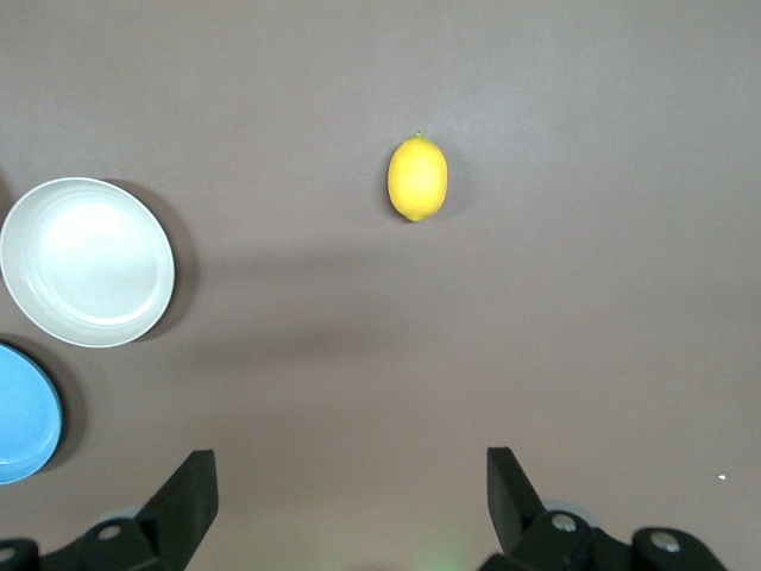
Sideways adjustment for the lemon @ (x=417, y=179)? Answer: 4.9 centimetres right
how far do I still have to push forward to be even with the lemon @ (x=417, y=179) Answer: 32.5 centimetres
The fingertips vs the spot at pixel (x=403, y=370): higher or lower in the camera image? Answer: lower
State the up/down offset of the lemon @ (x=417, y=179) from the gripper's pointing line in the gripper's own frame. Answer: 13.4 centimetres up
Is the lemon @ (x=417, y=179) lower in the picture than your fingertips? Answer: no
